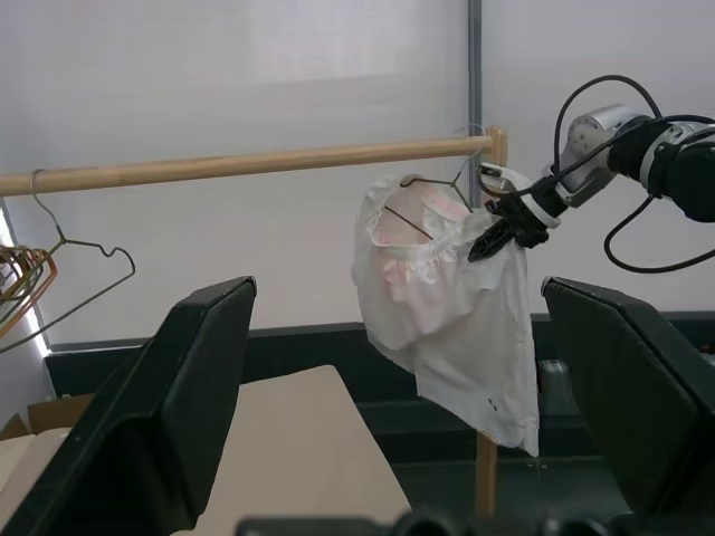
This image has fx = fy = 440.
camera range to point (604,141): 0.443 meters
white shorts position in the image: (447,303)
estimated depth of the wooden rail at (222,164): 0.610 meters
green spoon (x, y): Not in view
